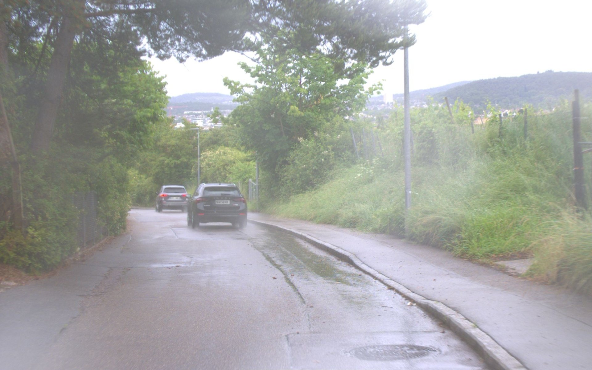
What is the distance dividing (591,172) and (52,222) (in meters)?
8.85

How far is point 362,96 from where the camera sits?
151 feet

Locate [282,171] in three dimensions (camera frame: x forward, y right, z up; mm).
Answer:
(46264, -487, 424)

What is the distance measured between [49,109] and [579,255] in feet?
38.4

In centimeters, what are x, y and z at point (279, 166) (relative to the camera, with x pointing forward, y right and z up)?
(4636, -65, 65)

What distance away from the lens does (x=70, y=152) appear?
19.7m

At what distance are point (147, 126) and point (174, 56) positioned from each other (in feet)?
13.2

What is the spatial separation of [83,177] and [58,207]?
12.8ft

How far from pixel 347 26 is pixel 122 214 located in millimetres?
10647

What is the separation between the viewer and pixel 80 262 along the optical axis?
18.4 metres

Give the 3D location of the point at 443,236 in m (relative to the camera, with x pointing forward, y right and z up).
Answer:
(19.33, 2.74, -1.00)

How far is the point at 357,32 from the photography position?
17.3m

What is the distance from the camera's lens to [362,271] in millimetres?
17215

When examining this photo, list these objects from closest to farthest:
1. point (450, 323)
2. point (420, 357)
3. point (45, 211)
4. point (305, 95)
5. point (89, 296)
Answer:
point (420, 357) < point (450, 323) < point (89, 296) < point (45, 211) < point (305, 95)

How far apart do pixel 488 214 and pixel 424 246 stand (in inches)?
81.3

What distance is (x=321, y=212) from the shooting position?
34395 millimetres

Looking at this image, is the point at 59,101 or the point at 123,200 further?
the point at 123,200

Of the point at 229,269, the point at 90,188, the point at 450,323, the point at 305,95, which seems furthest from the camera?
the point at 305,95

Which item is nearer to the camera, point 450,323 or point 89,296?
point 450,323

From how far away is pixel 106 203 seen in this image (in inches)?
935

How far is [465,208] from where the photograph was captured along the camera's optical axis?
19807 mm

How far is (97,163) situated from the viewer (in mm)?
19781

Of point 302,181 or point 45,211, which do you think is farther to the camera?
point 302,181
